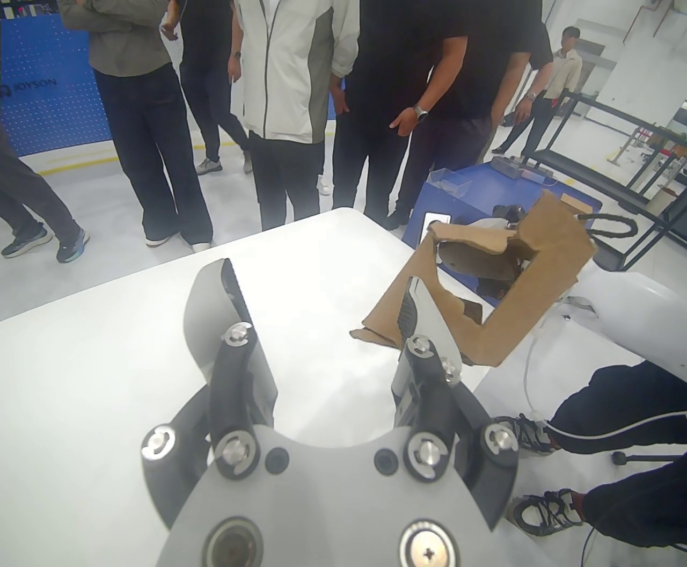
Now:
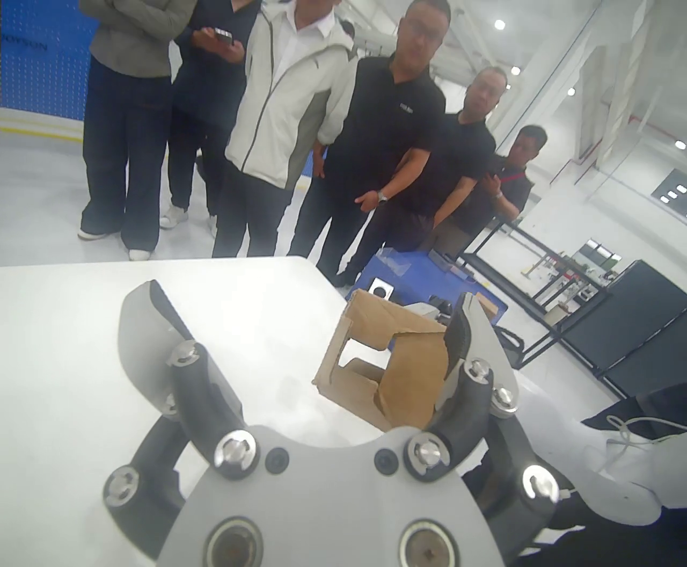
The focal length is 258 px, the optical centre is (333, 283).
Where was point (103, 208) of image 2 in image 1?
[157, 214]
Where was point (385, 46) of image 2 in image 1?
out of view
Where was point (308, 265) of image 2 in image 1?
[356, 214]
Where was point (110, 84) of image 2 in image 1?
[119, 92]
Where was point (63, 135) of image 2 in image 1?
[105, 158]
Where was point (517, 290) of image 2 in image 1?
[607, 181]
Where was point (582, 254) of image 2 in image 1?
[677, 122]
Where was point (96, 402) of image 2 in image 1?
[197, 385]
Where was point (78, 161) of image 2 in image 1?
[124, 178]
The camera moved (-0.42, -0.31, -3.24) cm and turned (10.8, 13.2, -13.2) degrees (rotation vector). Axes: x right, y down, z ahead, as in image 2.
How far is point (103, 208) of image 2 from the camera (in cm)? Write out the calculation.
Match in image 1: (157, 214)
Lens distortion: too large to triangulate
Depth by eye ≈ 124.4 cm
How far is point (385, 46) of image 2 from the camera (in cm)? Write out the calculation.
Match in image 1: out of view, so can't triangulate
Depth by eye ≈ 474.0 cm
